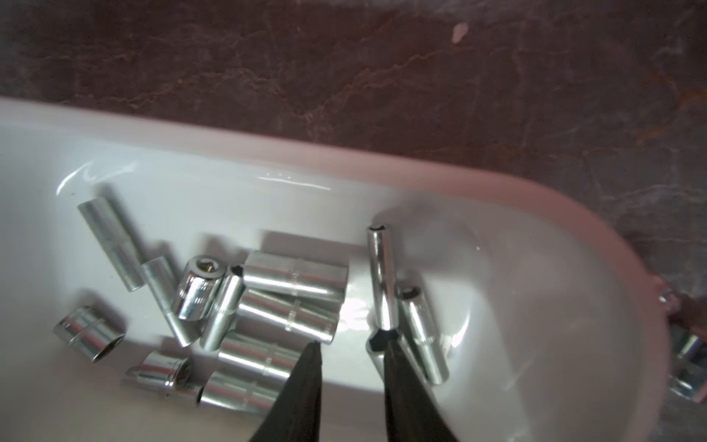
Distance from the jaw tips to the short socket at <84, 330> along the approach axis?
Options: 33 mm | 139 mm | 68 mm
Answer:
33 mm
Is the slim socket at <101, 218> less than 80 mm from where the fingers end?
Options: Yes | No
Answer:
No
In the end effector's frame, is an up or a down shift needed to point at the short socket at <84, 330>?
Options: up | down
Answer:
down
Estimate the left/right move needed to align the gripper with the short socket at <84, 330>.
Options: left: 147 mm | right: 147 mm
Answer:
left: 147 mm
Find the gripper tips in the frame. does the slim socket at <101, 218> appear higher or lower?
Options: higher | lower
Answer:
higher
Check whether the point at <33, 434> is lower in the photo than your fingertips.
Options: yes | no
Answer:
yes
